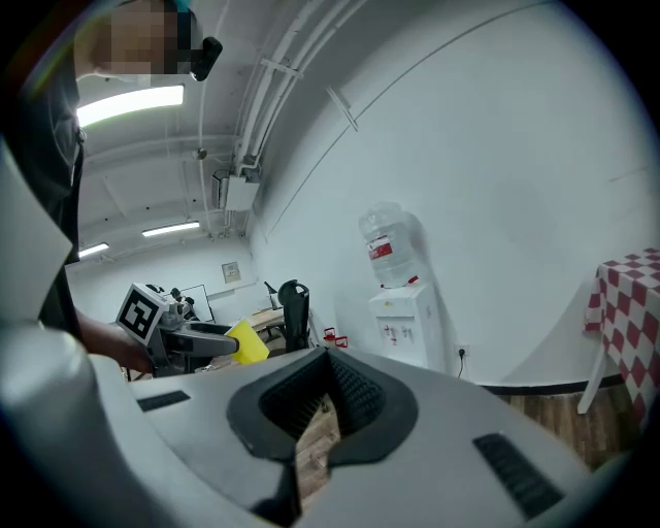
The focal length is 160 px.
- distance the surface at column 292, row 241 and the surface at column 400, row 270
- 1.56 m.
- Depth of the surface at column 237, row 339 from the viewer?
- 0.21 m.
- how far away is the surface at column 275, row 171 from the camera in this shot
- 2.03 m.
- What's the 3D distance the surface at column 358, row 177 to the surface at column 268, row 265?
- 2.48 m.
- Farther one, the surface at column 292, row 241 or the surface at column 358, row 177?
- The surface at column 292, row 241.
